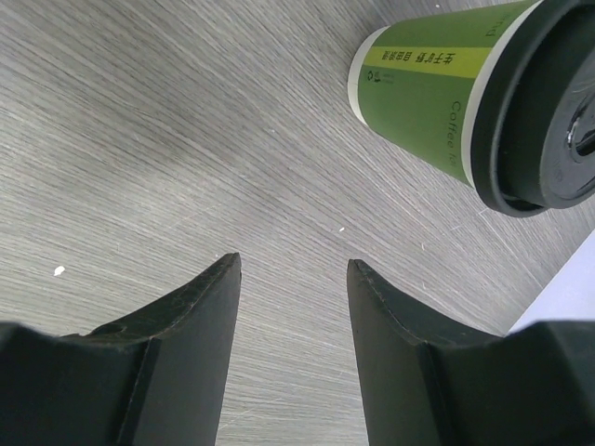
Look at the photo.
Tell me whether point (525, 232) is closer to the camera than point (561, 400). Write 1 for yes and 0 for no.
0
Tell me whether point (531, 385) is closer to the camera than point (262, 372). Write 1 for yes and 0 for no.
1
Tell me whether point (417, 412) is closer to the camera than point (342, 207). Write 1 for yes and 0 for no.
1
